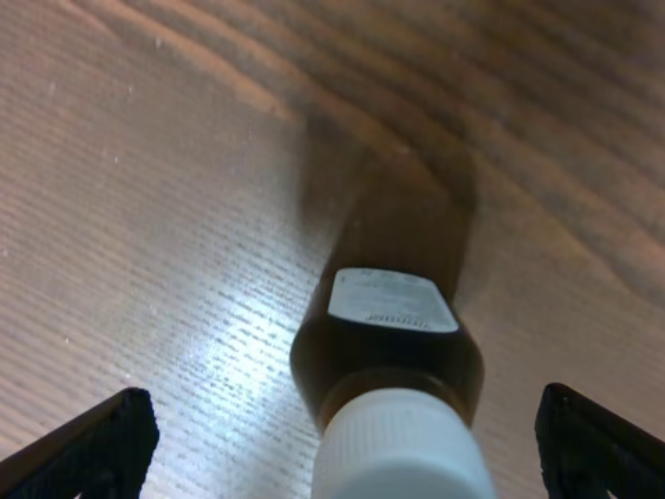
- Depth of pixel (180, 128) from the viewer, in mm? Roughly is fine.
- 171 mm
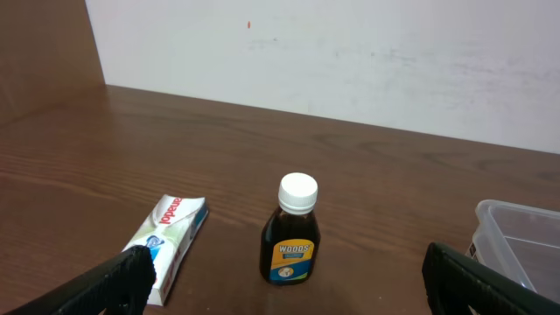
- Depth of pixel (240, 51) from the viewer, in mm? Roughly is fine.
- 570 mm
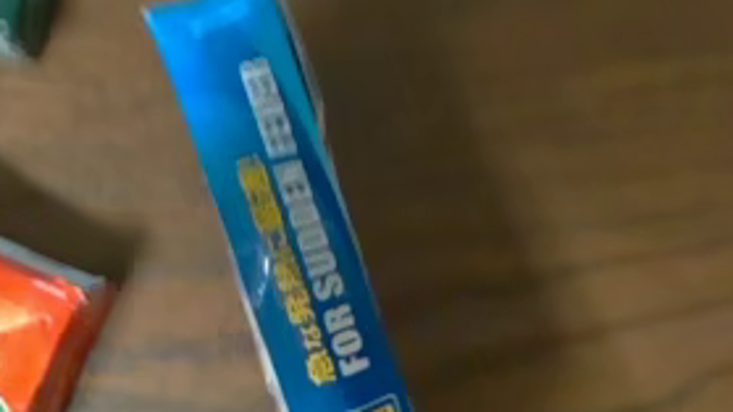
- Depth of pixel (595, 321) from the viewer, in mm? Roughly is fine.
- 256 mm
